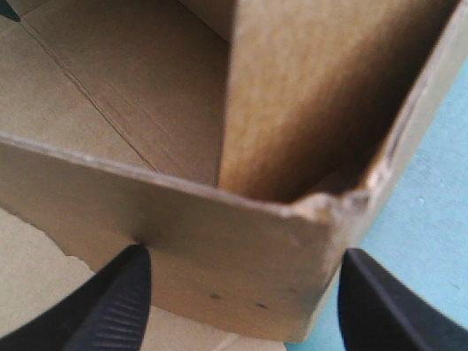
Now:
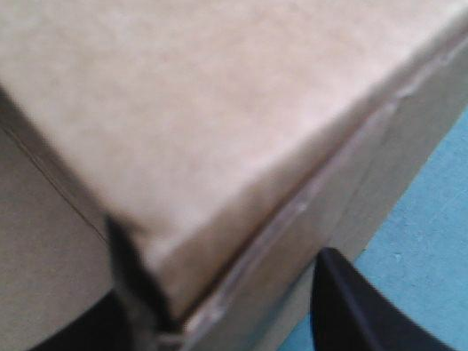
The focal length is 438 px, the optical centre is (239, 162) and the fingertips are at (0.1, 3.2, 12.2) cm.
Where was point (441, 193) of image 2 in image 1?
[464, 146]
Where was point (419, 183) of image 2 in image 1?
[443, 136]
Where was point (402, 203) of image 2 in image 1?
[426, 154]
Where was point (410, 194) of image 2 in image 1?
[434, 145]
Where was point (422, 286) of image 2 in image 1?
[442, 227]
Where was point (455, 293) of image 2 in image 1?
out of view
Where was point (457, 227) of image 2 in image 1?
out of view
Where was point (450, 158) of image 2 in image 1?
out of view
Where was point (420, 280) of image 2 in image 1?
[441, 222]
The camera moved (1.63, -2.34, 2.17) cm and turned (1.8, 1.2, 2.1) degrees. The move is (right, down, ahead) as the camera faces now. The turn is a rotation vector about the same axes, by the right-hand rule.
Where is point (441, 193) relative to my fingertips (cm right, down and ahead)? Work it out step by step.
Same point in image 1: (464, 146)
Lens distortion: small
Corrected for the turn = (464, 146) rotated by (-1.8, -1.2, -2.1) degrees = (452, 152)
Disparity in y = 152 - 193 = -41 px
Pixels from centre = 152 - 162 = -10 px
Depth = (focal length * move down - pixels from centre * move ahead) / disparity = (438 * (-2.34) - (-10) * 2.17) / (-41) = (-1024.92 - (-21.7)) / (-41) = -1003.22 / (-41) = 24.5 cm
Right of the camera = (x - centre x) * depth / focal length = (441 - 239) * 24.5 / 438 = 11.3 cm
Down from the camera = (y - centre y) * depth / focal length = (193 - 162) * 24.5 / 438 = 1.7 cm
From the fingertips = (right, down, depth) - fingertips = (11.3, 1.7, 24.5) - (0.1, 3.2, 12.2) = (11.2, -1.5, 12.3) cm
Between the fingers? no
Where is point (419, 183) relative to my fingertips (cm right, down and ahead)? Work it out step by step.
Same point in image 1: (443, 136)
Lens distortion: small
Corrected for the turn = (443, 136) rotated by (-1.8, -1.2, -2.1) degrees = (431, 143)
Disparity in y = 143 - 183 = -40 px
Pixels from centre = 143 - 162 = -19 px
Depth = (focal length * move down - pixels from centre * move ahead) / disparity = (438 * (-2.34) - (-19) * 2.17) / (-40) = (-1024.92 - (-41.23)) / (-40) = -983.69 / (-40) = 24.6 cm
Right of the camera = (x - centre x) * depth / focal length = (419 - 239) * 24.6 / 438 = 10.1 cm
Down from the camera = (y - centre y) * depth / focal length = (183 - 162) * 24.6 / 438 = 1.2 cm
From the fingertips = (right, down, depth) - fingertips = (10.1, 1.2, 24.6) - (0.1, 3.2, 12.2) = (10.0, -2.0, 12.4) cm
Between the fingers? no
